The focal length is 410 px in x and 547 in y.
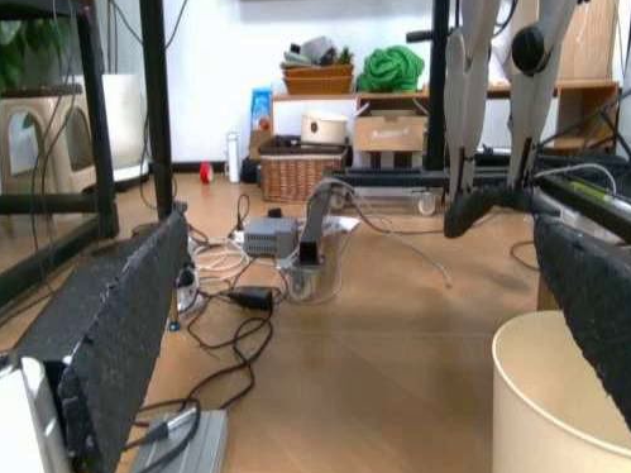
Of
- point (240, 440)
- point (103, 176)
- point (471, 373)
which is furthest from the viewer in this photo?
point (103, 176)

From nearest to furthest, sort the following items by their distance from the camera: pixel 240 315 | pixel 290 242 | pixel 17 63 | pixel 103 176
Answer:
pixel 240 315 → pixel 290 242 → pixel 103 176 → pixel 17 63

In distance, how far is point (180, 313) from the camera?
112.1cm

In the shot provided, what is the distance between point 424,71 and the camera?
2245 millimetres

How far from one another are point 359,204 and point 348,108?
18.16 inches

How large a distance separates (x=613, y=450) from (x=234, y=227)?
4.685 feet

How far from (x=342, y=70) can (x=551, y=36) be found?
1.268 metres

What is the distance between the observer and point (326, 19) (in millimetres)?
2379

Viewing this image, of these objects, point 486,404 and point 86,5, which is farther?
point 86,5

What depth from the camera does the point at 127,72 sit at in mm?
2560

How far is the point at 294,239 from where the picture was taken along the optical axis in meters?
1.457

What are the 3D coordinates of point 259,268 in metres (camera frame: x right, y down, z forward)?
(-0.186, 0.079, 1.389)

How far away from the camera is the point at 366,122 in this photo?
1.939m

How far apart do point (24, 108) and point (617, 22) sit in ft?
9.322

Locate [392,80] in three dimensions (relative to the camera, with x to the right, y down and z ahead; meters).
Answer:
(0.403, -0.610, 2.091)

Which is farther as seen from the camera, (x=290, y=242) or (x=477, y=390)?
(x=290, y=242)

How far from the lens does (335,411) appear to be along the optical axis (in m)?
0.817

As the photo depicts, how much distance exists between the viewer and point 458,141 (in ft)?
3.390

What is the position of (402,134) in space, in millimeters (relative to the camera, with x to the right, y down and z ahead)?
(407, -357, 1878)

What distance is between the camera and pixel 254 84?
8.215 feet

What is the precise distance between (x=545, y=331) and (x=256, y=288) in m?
0.815

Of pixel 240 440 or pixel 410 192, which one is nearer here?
pixel 240 440

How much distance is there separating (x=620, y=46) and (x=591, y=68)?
0.475ft
